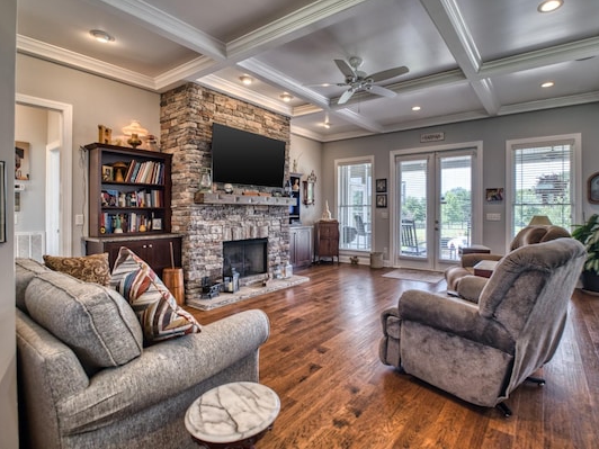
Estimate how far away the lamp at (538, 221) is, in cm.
456.4
